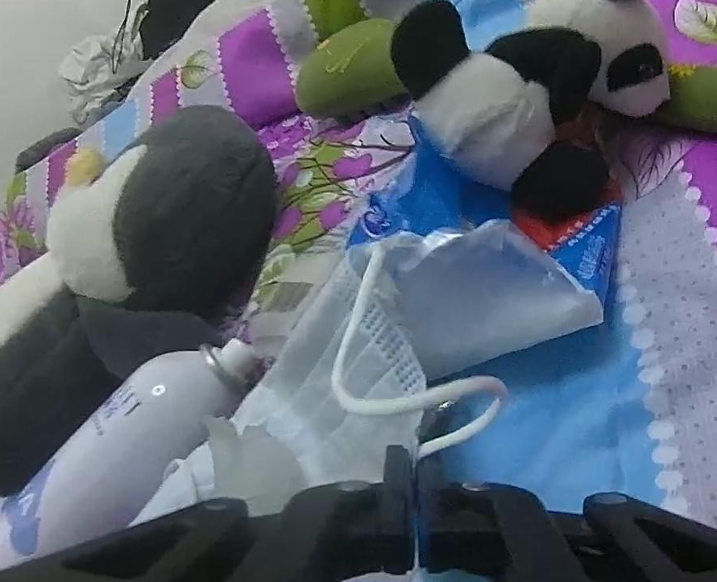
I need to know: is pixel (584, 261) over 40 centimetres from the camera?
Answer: nope
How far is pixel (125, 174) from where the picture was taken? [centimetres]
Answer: 31.4 centimetres from the camera.
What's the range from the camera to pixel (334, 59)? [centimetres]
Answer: Estimated at 41.2 centimetres.
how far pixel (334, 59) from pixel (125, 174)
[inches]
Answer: 7.1 inches
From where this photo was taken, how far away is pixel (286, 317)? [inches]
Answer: Pixel (286, 317) sits about 9.0 inches away.
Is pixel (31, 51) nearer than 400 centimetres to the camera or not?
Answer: yep
